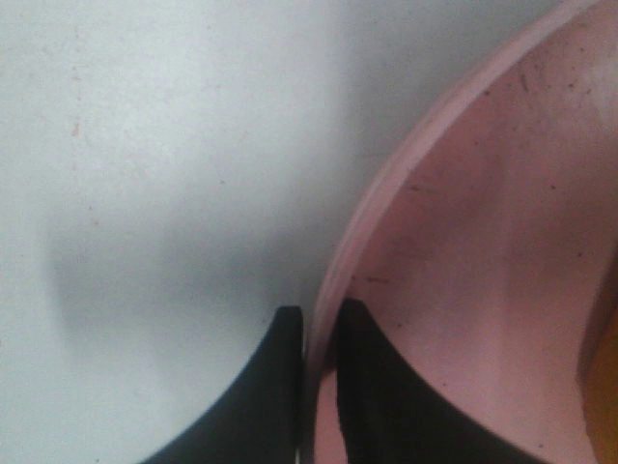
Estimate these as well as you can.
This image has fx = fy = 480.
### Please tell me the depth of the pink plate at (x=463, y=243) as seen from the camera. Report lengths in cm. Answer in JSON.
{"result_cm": 11.8}

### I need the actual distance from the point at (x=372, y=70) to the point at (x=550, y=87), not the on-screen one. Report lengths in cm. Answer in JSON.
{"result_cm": 4.0}

